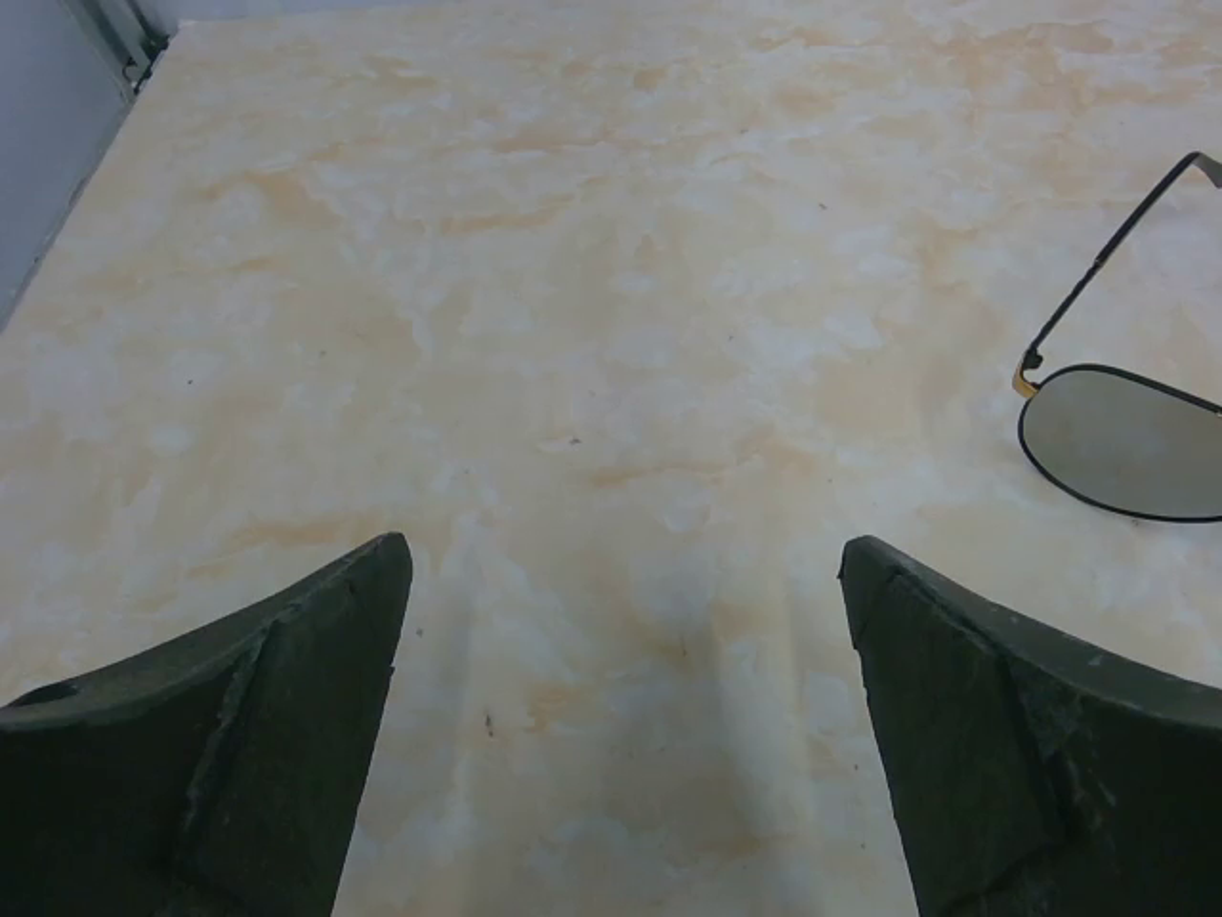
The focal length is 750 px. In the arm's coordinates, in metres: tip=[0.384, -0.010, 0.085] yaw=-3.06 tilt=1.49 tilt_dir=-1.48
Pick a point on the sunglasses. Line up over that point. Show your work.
Sunglasses: pixel (1127, 430)
Spot straight below the gripper: (647, 671)
Gap right in the image ≈ 0.126 m
Gap up in the image ≈ 0.046 m
Image right, in the arm's axes = (cos(yaw), sin(yaw)) = (cos(-3.06), sin(-3.06)) = (-0.997, -0.082)
Image up, in the arm's axes = (-sin(yaw), cos(yaw)) = (0.082, -0.997)
Move = gap right × image right + gap up × image up = 0.126 × (-0.997, -0.082) + 0.046 × (0.082, -0.997) = (-0.122, -0.056) m
Goal = tip + move = (0.384, -0.010) + (-0.122, -0.056) = (0.262, -0.066) m
Length of the move = √((-0.122)² + (-0.056)²) = 0.134 m
Lined up to begin with (within 0.02 m)? 0.134 ≥ 0.02, so no
